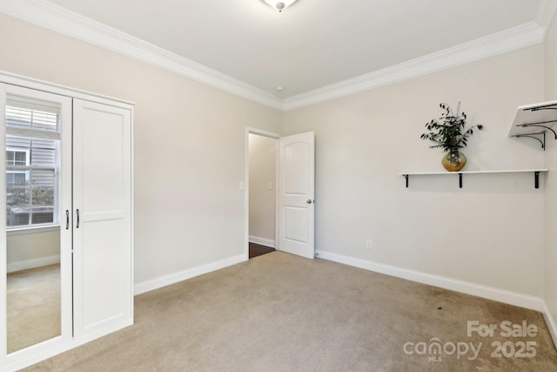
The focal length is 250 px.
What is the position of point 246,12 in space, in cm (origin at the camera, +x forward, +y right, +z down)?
(226, -28, -154)

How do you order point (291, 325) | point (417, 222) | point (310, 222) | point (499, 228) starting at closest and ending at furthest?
point (291, 325) → point (499, 228) → point (417, 222) → point (310, 222)

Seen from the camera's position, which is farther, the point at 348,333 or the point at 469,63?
the point at 469,63

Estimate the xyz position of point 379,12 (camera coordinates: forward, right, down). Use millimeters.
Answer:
(2242, 890, -1533)

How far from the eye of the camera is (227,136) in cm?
366

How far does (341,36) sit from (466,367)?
116 inches

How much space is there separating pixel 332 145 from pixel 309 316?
2.51m

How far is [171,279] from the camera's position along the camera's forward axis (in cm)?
302

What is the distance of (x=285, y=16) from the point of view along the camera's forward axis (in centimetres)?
231

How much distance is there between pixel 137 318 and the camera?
2256 millimetres

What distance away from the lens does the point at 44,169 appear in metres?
1.80

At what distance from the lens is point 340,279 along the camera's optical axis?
320 cm

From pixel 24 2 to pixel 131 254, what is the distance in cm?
224

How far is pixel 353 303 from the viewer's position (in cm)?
256

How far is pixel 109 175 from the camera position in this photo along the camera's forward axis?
2.03 meters

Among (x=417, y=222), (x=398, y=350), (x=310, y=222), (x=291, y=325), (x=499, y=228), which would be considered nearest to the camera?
(x=398, y=350)

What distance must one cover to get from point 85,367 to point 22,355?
43cm

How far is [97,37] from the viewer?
2.45m

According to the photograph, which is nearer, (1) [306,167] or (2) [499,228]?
(2) [499,228]

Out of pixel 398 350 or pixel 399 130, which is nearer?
pixel 398 350

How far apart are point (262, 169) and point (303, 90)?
1.69 meters

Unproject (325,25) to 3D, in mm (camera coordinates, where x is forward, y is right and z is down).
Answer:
(2430, 447, -1536)

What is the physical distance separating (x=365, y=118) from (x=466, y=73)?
118 cm
